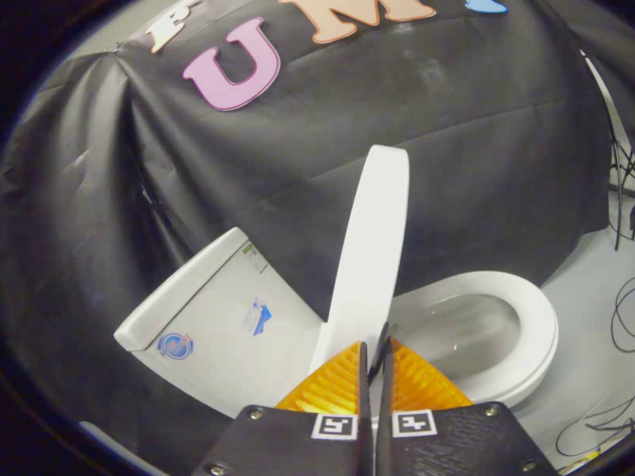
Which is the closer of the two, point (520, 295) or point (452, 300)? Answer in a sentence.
It's point (520, 295).

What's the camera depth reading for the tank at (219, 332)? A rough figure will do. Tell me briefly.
Around 0.34 metres.

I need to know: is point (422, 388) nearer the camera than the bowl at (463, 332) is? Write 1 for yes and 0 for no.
1

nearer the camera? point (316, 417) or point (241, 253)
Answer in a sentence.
Point (316, 417) is in front.

